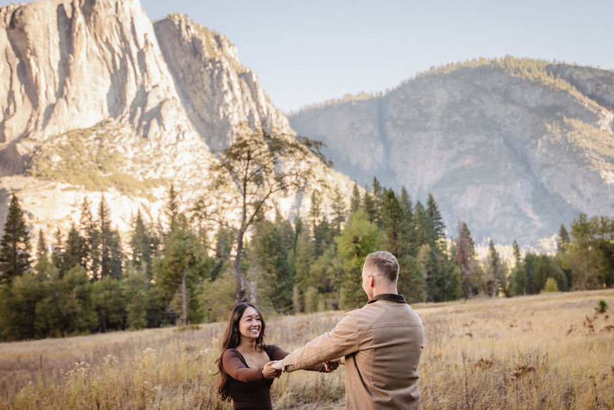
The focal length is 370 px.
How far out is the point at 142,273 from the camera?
2031 inches

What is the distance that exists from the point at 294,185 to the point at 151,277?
51.9m

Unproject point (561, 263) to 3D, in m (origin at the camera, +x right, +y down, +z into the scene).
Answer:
(42.26, 9.64, 59.62)

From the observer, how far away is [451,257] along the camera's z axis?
73.8 meters

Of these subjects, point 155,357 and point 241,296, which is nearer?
point 155,357

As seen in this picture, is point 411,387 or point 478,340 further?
point 478,340

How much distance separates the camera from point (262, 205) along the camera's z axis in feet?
50.6

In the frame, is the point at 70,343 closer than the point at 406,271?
Yes

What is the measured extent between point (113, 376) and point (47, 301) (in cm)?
4471

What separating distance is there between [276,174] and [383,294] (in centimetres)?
1342

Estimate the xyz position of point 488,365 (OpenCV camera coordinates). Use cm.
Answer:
(349, 308, 695)

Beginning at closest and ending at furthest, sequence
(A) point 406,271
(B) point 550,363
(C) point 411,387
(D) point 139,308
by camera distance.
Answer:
(C) point 411,387 < (B) point 550,363 < (A) point 406,271 < (D) point 139,308

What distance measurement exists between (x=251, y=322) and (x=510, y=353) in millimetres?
7614

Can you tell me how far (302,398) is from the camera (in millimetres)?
6384

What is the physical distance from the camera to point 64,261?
2305 inches

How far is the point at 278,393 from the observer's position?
21.1ft

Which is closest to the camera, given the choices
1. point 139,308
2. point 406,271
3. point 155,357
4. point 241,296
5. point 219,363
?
point 219,363

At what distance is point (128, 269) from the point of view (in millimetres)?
56243

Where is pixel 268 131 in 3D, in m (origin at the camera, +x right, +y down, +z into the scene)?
(-1.74, -3.31, 16.67)

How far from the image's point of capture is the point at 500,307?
26.7 meters

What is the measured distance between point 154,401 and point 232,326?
382 centimetres

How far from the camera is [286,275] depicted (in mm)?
50292

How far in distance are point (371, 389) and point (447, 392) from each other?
4.02m
